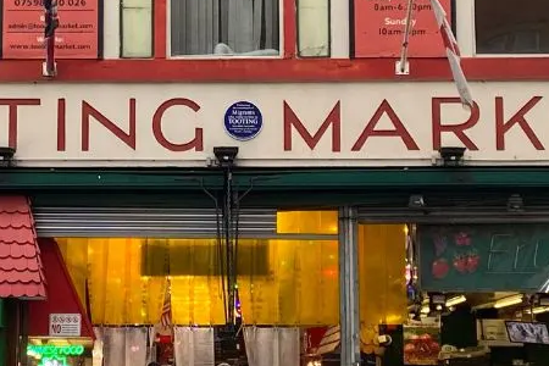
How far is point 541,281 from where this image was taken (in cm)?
1494

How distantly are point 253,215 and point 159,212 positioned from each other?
1079mm

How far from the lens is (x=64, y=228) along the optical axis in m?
14.6

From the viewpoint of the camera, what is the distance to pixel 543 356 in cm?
1616

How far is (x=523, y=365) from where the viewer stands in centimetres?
1623

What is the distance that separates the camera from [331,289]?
15.2m

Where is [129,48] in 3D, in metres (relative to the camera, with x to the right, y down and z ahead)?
(-1.68, -1.56, 14.89)

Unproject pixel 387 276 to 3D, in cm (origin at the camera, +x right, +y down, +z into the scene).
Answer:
(132, 109, 1512)

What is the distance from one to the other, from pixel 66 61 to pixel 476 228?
511cm

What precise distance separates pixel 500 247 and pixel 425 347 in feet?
6.29

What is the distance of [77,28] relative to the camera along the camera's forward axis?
48.3 ft

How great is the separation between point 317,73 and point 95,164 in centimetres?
274

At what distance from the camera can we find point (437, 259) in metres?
14.9

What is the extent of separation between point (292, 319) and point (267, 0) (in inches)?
149

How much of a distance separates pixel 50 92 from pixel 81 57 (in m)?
0.52

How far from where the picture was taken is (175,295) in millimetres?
15382

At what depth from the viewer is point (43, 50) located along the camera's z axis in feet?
48.0

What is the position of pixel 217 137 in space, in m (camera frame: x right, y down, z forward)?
(-0.65, -0.52, 14.65)
